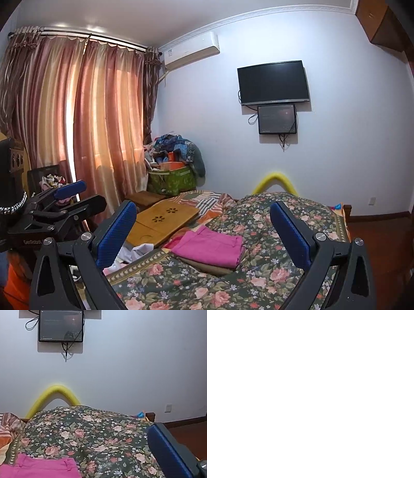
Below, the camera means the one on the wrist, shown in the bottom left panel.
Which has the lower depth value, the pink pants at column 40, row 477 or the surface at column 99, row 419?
the pink pants at column 40, row 477

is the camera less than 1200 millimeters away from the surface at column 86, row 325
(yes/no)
no

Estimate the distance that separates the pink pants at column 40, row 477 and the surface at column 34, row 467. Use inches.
1.9 inches

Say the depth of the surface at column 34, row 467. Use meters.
0.535 meters

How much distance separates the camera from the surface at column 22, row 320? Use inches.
59.0 inches

